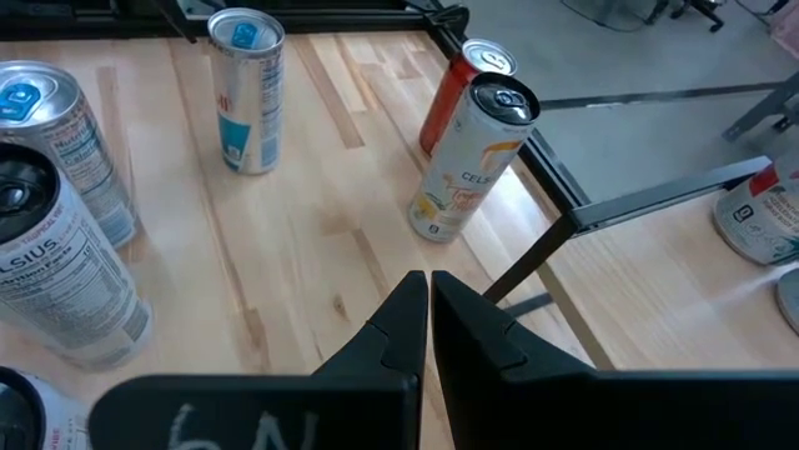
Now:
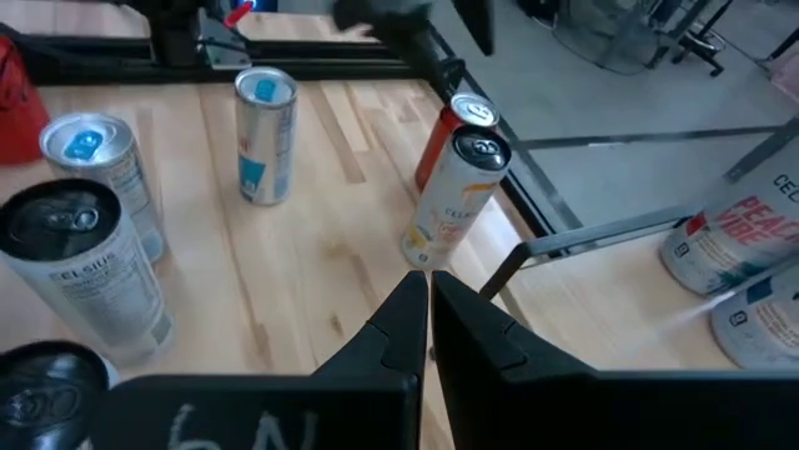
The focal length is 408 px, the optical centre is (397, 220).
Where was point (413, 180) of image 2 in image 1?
[418, 143]
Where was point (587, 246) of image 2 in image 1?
[636, 213]
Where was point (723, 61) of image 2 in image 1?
[722, 16]
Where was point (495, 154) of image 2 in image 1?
[520, 106]
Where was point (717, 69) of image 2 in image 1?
[717, 24]
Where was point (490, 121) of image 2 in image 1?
[507, 71]
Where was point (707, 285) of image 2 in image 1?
[773, 254]
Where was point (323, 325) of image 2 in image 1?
[326, 309]
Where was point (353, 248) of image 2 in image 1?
[355, 220]
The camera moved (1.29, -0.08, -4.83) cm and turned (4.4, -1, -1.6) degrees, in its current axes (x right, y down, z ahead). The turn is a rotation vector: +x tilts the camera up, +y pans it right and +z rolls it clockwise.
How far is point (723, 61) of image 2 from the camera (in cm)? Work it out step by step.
Match in image 1: (722, 16)
Lens distortion: small
Without the rotation = (722, 16) rotated by (-4.4, 1, 1.6) degrees = (728, 60)
Shift in x = 728 - 723 = 5 px, too small to triangulate
Estimated depth ≈ 357.2 cm
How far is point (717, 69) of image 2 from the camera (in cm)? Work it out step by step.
Match in image 1: (717, 24)
Lens distortion: small
Without the rotation = (717, 24) rotated by (-4.4, 1, 1.6) degrees = (723, 68)
Shift in x = 723 - 717 = 6 px, too small to triangulate
Estimated depth ≈ 342.2 cm
